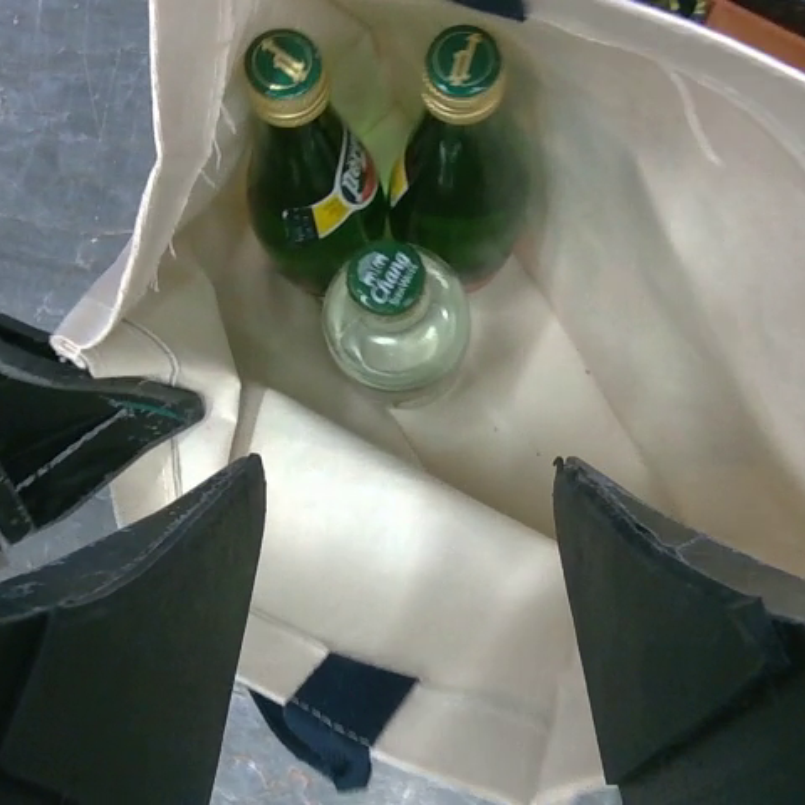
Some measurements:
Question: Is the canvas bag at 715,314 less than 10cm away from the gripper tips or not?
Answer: No

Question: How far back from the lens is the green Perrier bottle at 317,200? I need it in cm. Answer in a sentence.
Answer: Judging by eye, the green Perrier bottle at 317,200 is 27.8cm from the camera.

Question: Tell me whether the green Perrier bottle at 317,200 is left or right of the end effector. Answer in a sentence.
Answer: The green Perrier bottle at 317,200 lies to the gripper's left.

